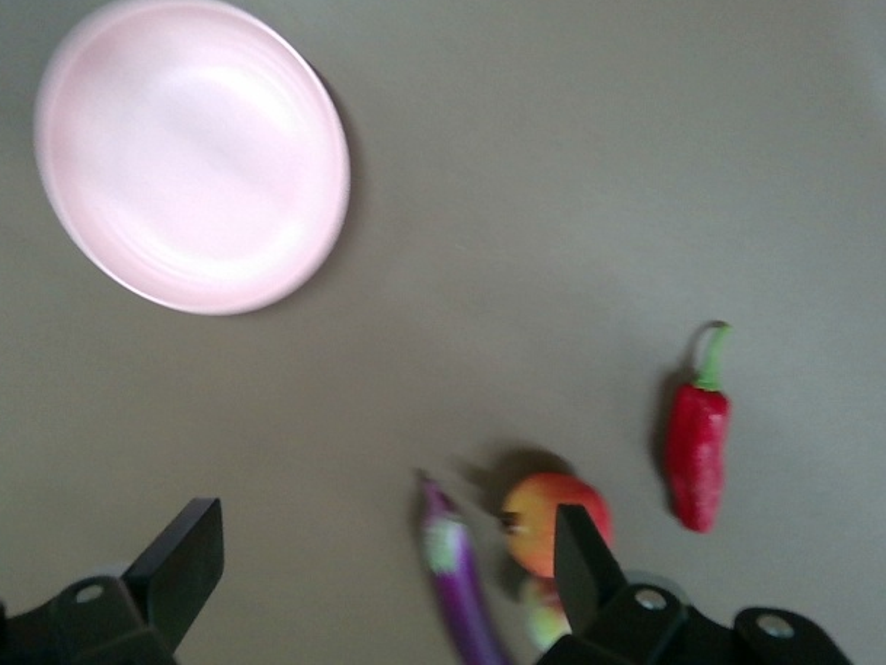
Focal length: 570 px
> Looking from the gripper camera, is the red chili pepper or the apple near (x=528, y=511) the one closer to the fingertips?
The apple
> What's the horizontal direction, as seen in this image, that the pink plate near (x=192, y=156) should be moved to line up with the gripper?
Right
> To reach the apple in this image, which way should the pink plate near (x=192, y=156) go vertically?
Down
